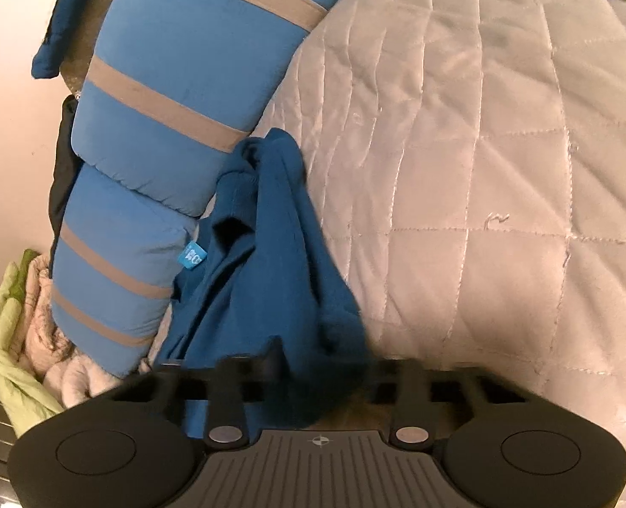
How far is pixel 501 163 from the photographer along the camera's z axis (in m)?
0.113

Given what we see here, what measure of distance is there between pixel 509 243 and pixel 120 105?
1.713ft

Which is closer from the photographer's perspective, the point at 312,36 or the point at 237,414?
the point at 237,414

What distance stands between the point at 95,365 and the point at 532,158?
3.278 feet

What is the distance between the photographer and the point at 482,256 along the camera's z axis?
11.4 centimetres

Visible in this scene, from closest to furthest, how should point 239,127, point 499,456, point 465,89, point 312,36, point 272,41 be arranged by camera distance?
1. point 499,456
2. point 465,89
3. point 312,36
4. point 272,41
5. point 239,127

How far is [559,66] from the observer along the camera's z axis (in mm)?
91

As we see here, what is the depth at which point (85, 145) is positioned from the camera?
0.439 m

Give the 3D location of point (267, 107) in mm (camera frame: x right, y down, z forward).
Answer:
(-63, -203, 407)

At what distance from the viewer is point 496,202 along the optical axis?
0.112 meters

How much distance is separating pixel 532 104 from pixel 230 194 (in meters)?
0.218

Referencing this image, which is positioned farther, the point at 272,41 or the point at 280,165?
the point at 272,41

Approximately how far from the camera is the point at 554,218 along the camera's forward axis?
0.299 ft

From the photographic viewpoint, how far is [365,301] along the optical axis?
0.549 feet

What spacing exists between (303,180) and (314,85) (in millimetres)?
112

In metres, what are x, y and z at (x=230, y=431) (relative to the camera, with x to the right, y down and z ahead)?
(-0.017, 0.036, 0.057)

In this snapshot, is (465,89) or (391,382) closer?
(391,382)

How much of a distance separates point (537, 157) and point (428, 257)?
0.066 meters

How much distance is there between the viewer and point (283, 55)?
362 millimetres

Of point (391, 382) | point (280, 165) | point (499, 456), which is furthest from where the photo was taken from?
point (280, 165)

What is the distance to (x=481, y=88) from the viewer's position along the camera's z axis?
0.421 feet

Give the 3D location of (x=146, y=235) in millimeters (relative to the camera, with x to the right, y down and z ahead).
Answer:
(-310, -37, 538)

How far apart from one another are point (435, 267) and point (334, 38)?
25.9cm
